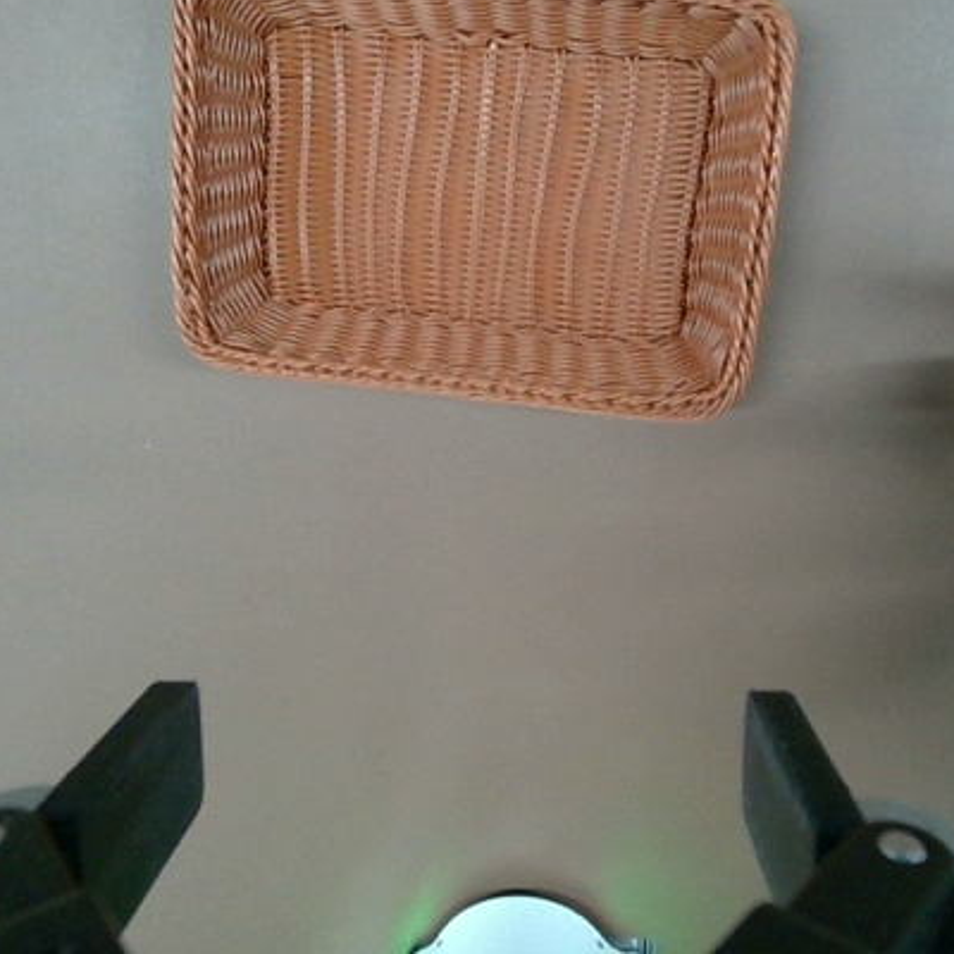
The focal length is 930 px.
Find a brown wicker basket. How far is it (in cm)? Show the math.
Position in the image: (473, 177)
Edges: (176, 145), (773, 208)
Apparent span = sqrt((773 - 176)**2 + (208 - 145)**2) = 600 px
Real span ~ 34.1 cm
Distance from the camera = focal length * real span / apparent span = 930 * 34.1 / 600 = 52.9 cm
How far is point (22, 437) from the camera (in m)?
0.635
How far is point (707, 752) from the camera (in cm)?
67.3
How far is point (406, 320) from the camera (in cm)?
59.9
